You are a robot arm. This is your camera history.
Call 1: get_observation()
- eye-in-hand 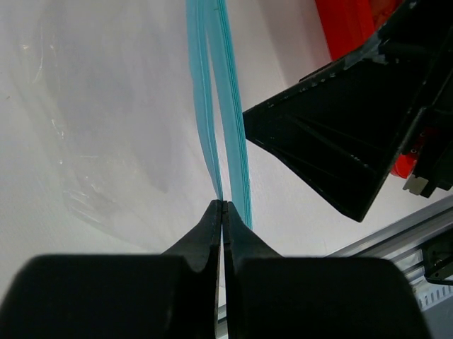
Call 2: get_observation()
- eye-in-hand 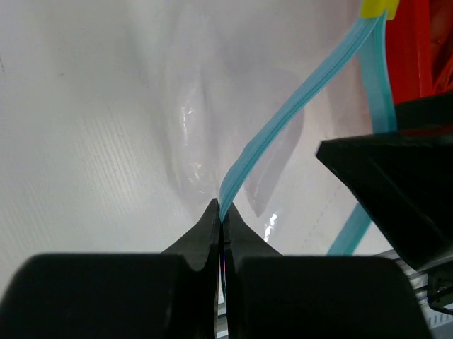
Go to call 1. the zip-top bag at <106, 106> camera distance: 26.3 centimeters.
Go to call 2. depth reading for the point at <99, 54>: 25.1 centimeters.
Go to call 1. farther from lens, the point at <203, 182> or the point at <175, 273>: The point at <203, 182>.
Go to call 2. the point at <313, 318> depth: 2.9 centimeters.
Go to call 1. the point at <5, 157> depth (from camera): 25.3 centimeters.
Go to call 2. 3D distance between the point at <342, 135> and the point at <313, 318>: 32.1 centimeters.
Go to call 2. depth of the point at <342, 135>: 31.9 centimeters.
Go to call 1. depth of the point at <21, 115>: 24.9 centimeters.
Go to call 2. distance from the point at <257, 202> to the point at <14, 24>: 28.4 centimeters.
